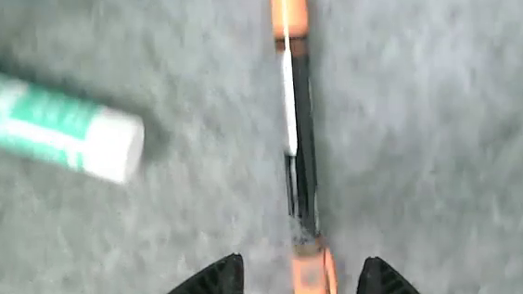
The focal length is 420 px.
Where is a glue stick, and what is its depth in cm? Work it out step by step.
Position in the image: (63, 135)
Edge pixels: (43, 160), (64, 93)
Apparent size = √((64 − 43)² + (160 − 93)²) = 70 px
Actual size ≈ 2.2 cm
Depth = focal length × actual size ÷ apparent size = 420 × 2.2 ÷ 70 = 13.2 cm
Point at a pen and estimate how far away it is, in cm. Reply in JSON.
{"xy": [299, 162], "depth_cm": 14.2}
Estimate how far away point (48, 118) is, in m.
0.125
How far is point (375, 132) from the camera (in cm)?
14.6
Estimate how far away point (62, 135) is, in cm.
12.5
